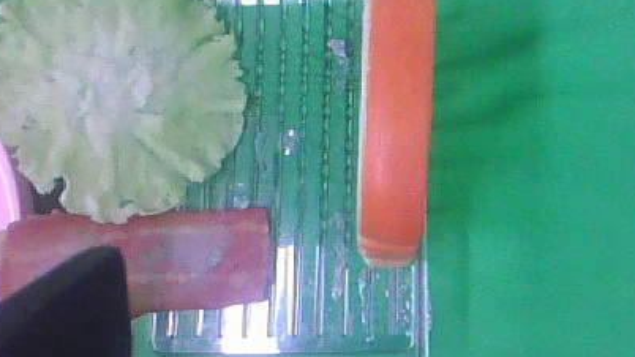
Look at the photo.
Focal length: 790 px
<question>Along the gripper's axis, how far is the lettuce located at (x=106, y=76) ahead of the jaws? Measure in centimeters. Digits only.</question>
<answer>20.6</answer>
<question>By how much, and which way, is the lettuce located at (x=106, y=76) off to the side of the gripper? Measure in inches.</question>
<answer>left 5.0</answer>
